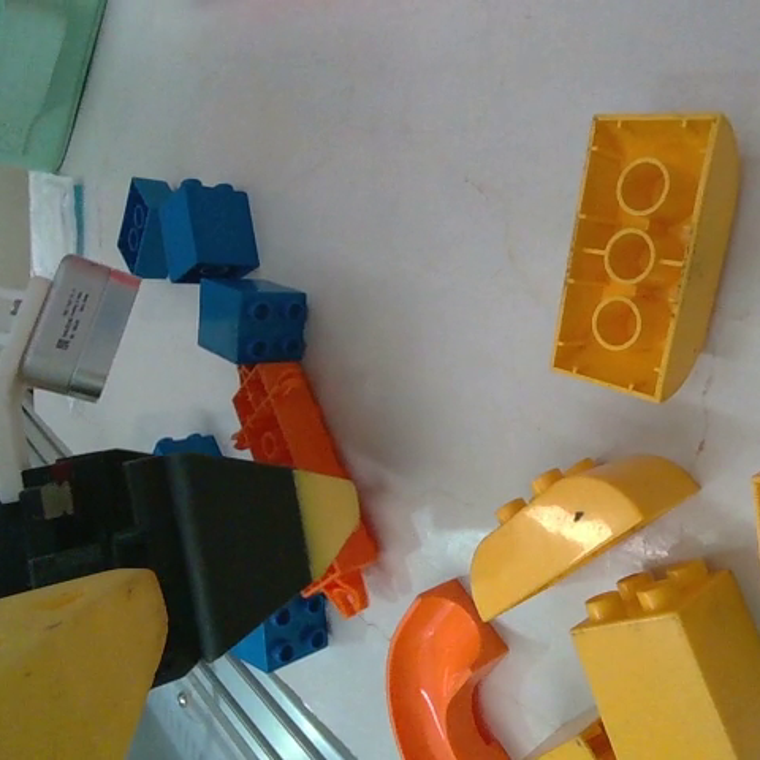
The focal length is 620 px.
If someone blew on the tall yellow brick at (680, 665) from the side facing the middle of the photo, which way would it drift in the image, right or left?
Answer: Right.
If this photo were rotated 90 degrees clockwise, would the orange arch at (442, 681) end up above or below the tall yellow brick at (680, 665)?
Answer: Above.
From this camera angle, which side of the orange arch at (442, 681) should you search to find the curved yellow brick at (577, 531): right or left?
Answer: Right.
Would the orange arch at (442, 681) need a longer hook than the tall yellow brick at (680, 665) to pull it in to the camera?
Answer: Yes.
